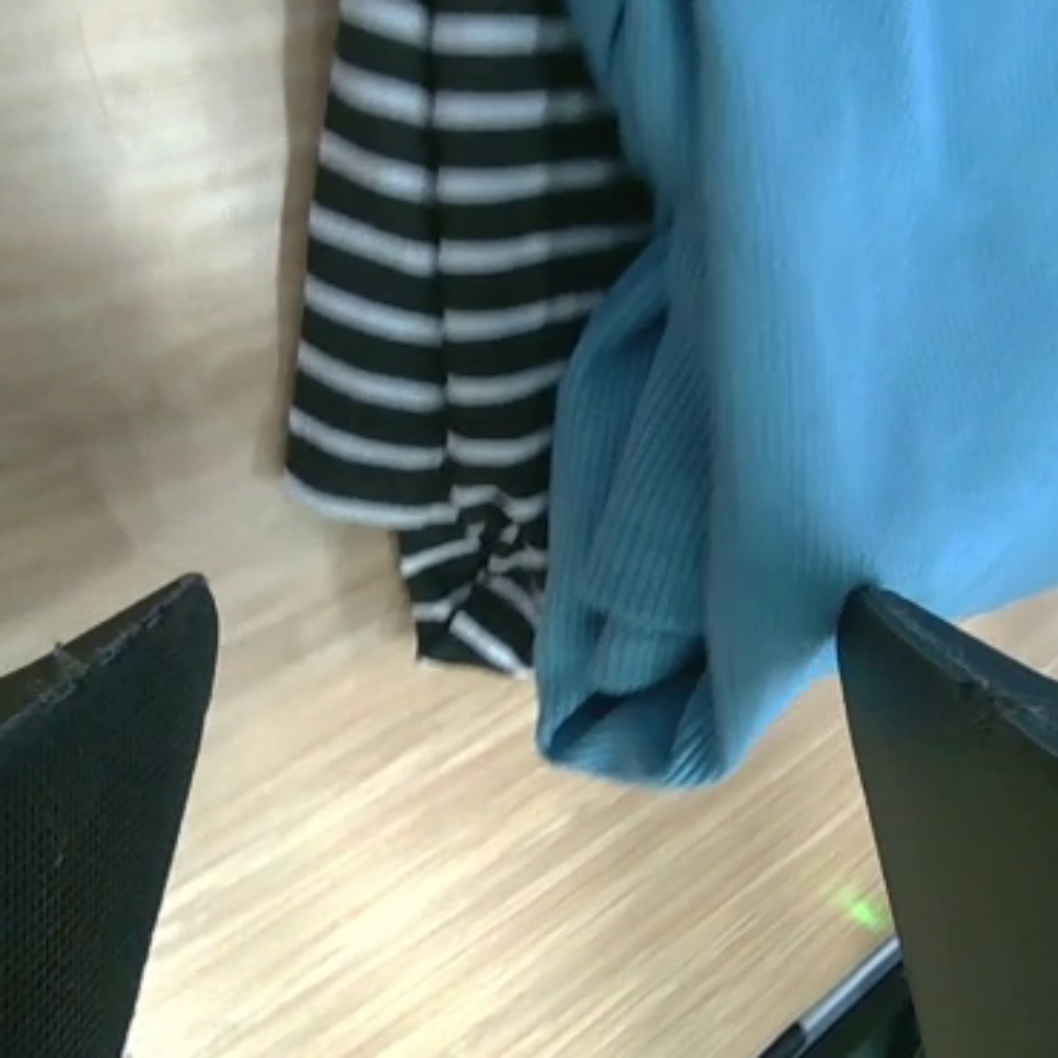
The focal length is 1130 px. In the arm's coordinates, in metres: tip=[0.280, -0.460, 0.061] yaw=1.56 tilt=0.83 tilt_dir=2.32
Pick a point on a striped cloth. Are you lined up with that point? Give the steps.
Striped cloth: pixel (480, 210)
Going straight down, the gripper lands at: (409, 533)
Gap right in the image ≈ 0.008 m
Gap up in the image ≈ 0.049 m
Image right, in the arm's axes = (cos(yaw), sin(yaw)) = (cos(1.56), sin(1.56)) = (0.011, 1.000)
Image up, in the arm's axes = (-sin(yaw), cos(yaw)) = (-1.000, 0.011)
Move = gap right × image right + gap up × image up = 0.008 × (0.011, 1.000) + 0.049 × (-1.000, 0.011) = (-0.049, 0.009) m
New position = tip + move = (0.280, -0.460) + (-0.049, 0.009) = (0.231, -0.451) m
Length of the move = √((-0.049)² + 0.009²) = 0.050 m
Lined up (within 0.02 m)? 0.050 ≥ 0.02, so no
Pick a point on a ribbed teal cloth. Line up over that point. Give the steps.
Ribbed teal cloth: pixel (970, 53)
Going straight down, the gripper lands at: (409, 533)
Gap right in the image ≈ 0.058 m
Gap up in the image ≈ 0.070 m
Image right, in the arm's axes = (cos(yaw), sin(yaw)) = (cos(1.56), sin(1.56)) = (0.011, 1.000)
Image up, in the arm's axes = (-sin(yaw), cos(yaw)) = (-1.000, 0.011)
Move = gap right × image right + gap up × image up = 0.058 × (0.011, 1.000) + 0.070 × (-1.000, 0.011) = (-0.069, 0.059) m
New position = tip + move = (0.280, -0.460) + (-0.069, 0.059) = (0.211, -0.401) m
Length of the move = √((-0.069)² + 0.059²) = 0.091 m
Lined up before the move (within 0.02 m)? 0.091 ≥ 0.02, so no
